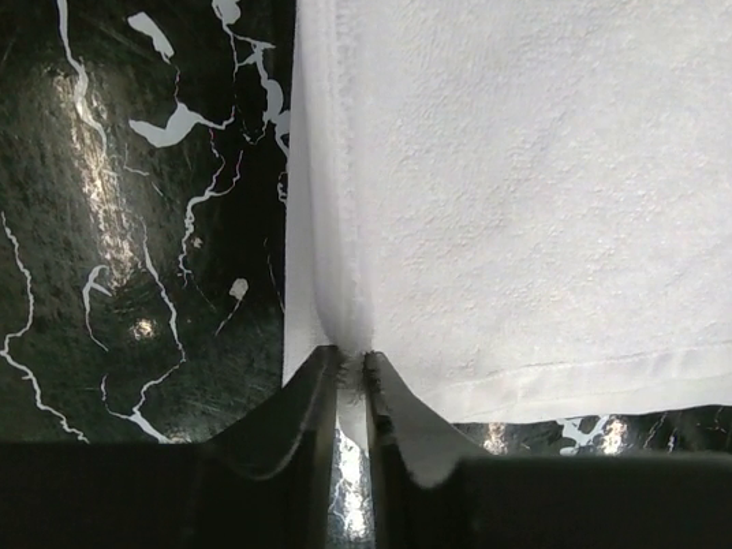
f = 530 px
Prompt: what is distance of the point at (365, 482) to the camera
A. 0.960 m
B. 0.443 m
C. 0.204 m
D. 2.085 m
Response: C

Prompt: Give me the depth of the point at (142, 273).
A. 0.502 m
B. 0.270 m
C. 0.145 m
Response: C

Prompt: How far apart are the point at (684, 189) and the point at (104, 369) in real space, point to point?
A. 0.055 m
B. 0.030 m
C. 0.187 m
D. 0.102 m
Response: C

